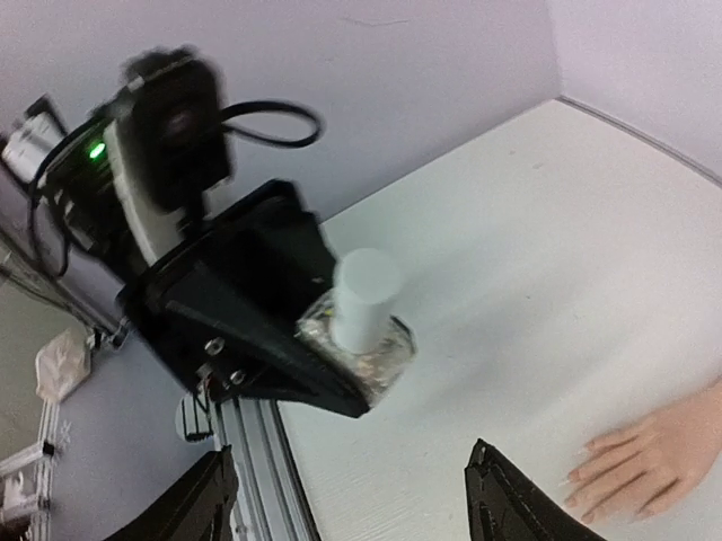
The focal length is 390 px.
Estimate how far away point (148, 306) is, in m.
0.140
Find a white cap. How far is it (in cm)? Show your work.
Location: (367, 278)
Endpoints: (334, 291), (390, 309)
Size in pixels = √((390 - 334)² + (309 - 291)²) = 59 px
Physical size ≈ 1.5 cm
Depth = focal length · physical size / size in pixels = 390 · 1.5 / 59 = 9.9 cm
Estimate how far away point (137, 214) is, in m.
0.136
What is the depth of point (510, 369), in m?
0.381
